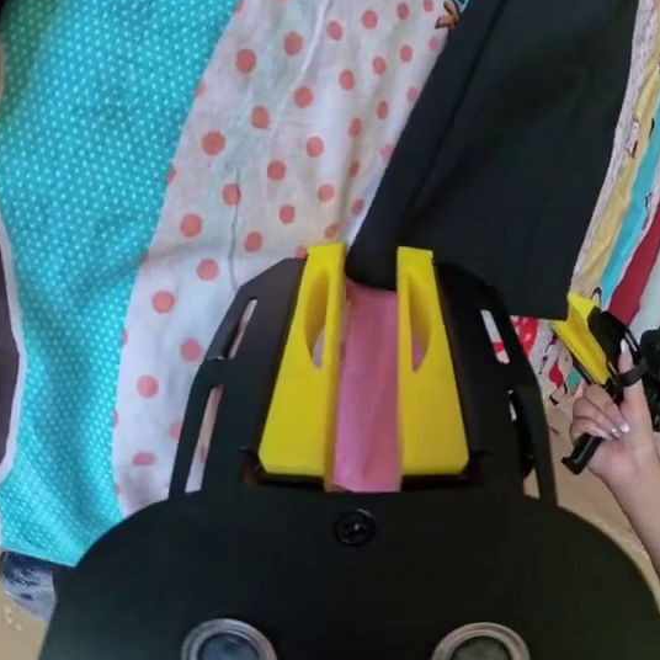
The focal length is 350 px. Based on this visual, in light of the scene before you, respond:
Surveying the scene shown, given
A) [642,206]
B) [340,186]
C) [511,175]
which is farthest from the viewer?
[642,206]

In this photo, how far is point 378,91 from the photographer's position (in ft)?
0.369

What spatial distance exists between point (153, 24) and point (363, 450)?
19.6 cm

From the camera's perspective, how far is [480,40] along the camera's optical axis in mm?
119

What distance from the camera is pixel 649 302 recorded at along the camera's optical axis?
411 mm

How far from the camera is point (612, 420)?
25.6 cm

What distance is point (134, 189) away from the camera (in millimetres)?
85

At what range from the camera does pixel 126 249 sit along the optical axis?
0.092 meters

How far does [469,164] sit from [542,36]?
0.322ft

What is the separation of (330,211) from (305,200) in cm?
1.2

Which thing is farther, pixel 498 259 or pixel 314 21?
pixel 498 259

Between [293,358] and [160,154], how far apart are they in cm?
6.9

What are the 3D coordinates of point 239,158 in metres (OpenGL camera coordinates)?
(-0.030, 0.053, -0.100)

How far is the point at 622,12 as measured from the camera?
5.34 inches

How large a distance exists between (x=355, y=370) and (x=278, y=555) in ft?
0.378

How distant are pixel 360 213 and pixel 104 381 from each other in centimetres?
11.4

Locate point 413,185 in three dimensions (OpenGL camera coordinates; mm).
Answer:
(36, 63, -141)

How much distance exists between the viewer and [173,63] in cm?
7.3

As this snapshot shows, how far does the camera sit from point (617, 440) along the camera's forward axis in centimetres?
26.1

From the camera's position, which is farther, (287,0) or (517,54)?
(517,54)

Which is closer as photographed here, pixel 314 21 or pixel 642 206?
pixel 314 21

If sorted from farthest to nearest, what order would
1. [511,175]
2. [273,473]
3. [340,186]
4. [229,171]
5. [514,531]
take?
[511,175] → [340,186] → [229,171] → [273,473] → [514,531]

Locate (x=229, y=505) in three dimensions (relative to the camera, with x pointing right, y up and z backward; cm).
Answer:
(-1.8, -3.1, -5.7)
